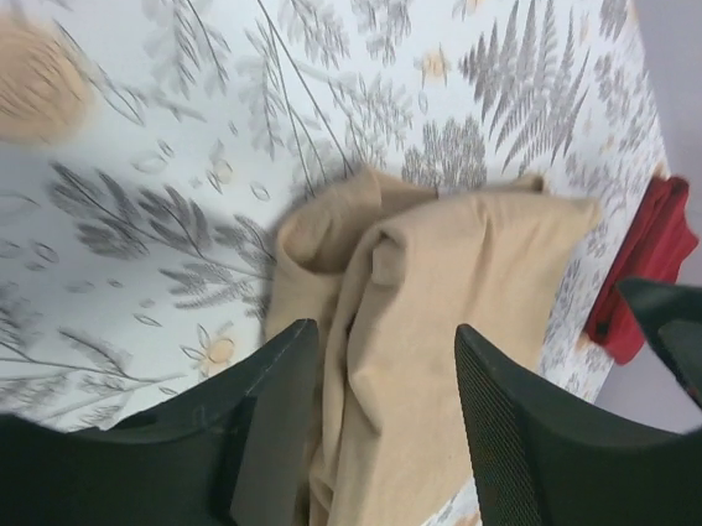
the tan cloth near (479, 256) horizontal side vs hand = right
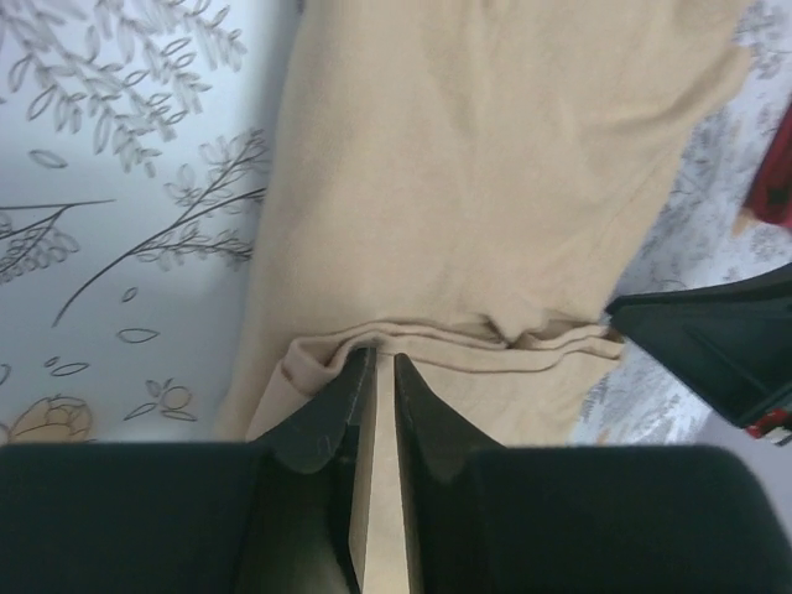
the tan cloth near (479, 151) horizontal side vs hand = right
